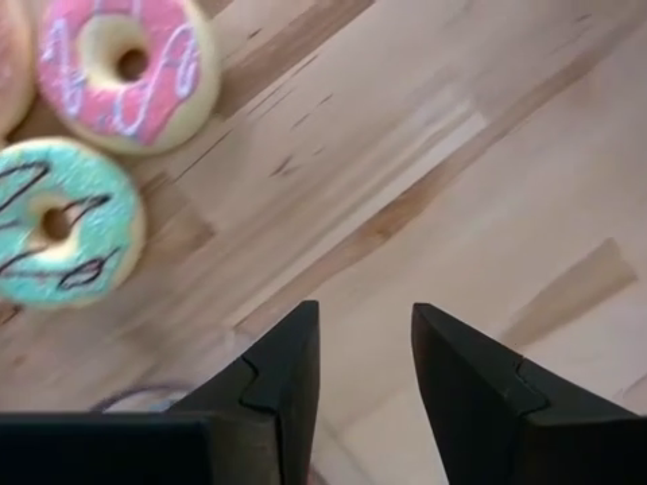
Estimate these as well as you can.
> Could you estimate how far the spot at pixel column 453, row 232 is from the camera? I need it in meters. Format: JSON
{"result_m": 0.258}
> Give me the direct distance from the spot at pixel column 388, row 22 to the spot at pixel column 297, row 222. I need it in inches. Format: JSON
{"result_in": 4.8}
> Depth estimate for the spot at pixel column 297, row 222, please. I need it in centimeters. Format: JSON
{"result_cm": 24.9}
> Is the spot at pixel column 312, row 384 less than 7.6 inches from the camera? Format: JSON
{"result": true}
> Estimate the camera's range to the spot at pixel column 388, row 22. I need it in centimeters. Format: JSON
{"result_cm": 24.2}
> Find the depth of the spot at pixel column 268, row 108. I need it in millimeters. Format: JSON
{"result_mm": 241}
